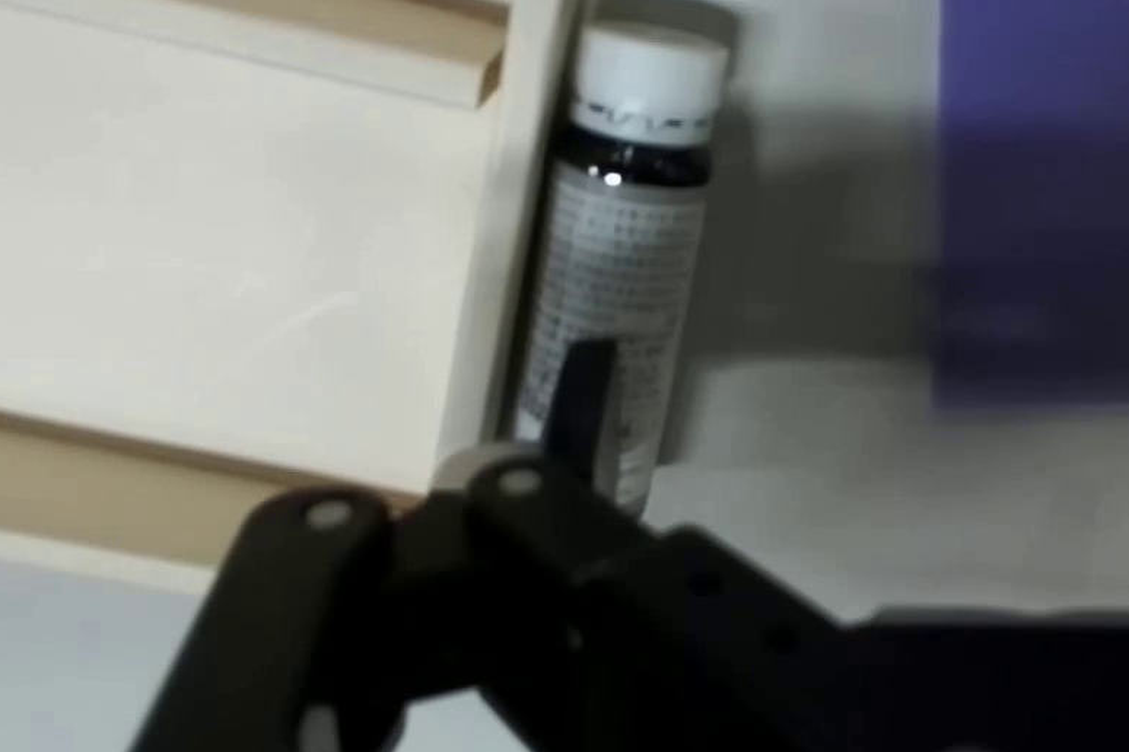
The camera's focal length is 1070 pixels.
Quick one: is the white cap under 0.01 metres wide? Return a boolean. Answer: False
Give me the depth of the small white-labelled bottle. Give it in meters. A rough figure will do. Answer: 0.15
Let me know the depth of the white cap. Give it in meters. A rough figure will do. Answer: 0.15
